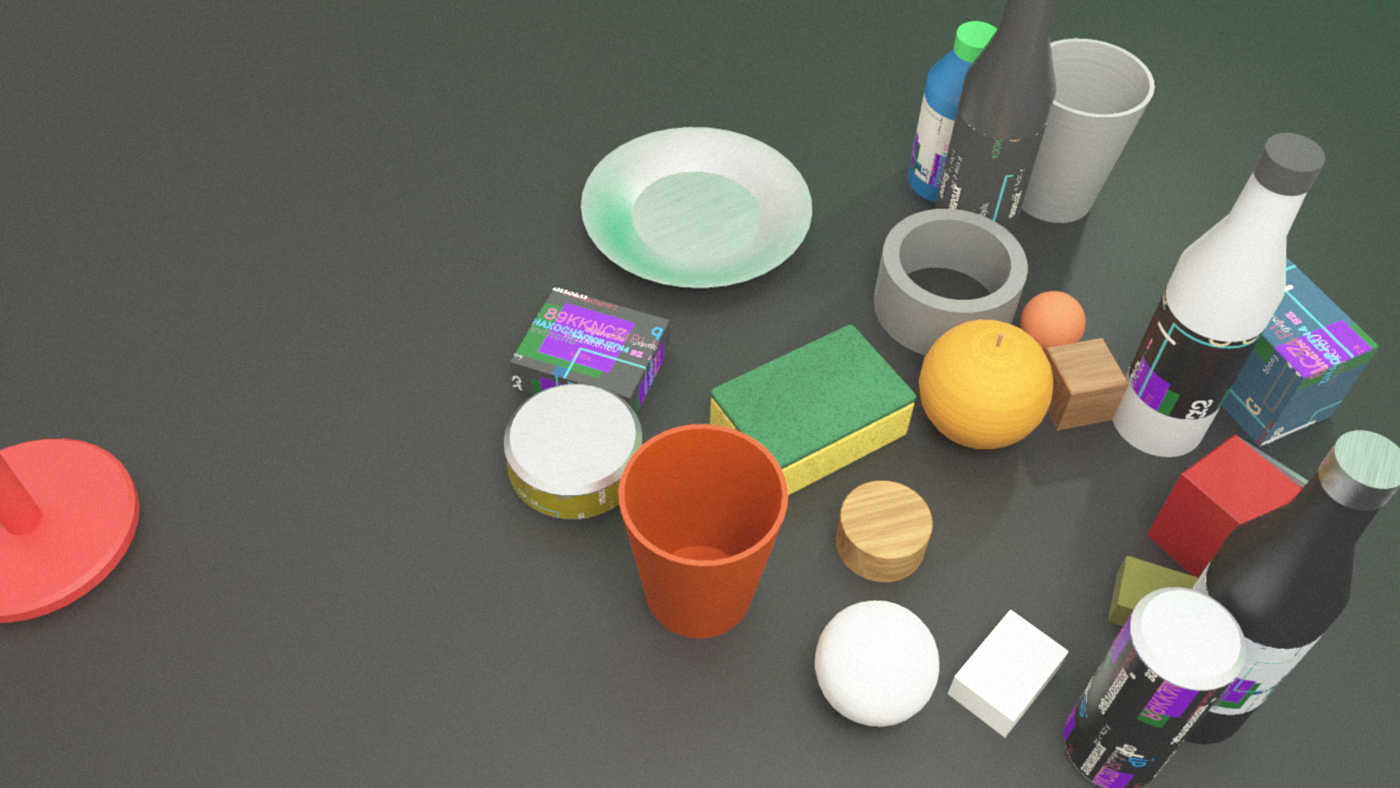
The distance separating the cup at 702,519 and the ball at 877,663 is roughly 5.7 in.
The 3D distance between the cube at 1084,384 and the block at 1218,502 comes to 4.8 in.
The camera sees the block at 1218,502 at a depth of 27.9 in.
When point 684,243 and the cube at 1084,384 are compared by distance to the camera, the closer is the cube at 1084,384.
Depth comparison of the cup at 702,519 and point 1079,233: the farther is point 1079,233.
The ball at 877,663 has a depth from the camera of 25.6 in.
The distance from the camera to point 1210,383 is 29.6 in.
